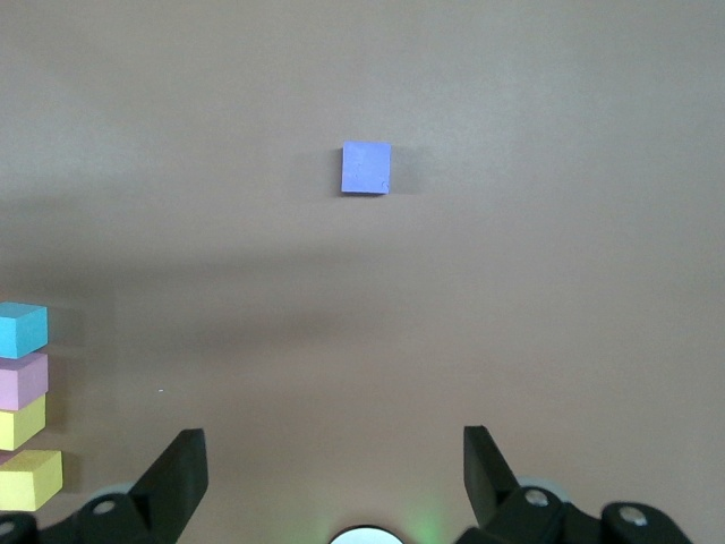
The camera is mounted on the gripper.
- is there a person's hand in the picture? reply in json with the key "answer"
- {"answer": "no"}
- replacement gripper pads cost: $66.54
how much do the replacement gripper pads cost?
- $66.54
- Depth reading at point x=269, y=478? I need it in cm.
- Estimated at 70.6 centimetres.
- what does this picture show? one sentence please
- a plain grayish-brown surface with a blue block on its own, a few cyan, purple and yellow blocks at the left edge, and two black gripper fingers at the bottom.
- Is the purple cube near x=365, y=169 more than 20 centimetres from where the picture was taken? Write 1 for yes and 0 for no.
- 1
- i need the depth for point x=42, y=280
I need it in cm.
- Point x=42, y=280 sits about 64.5 centimetres away.
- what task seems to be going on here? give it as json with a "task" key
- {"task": "probably picking up or arranging colored blocks with a gripper"}
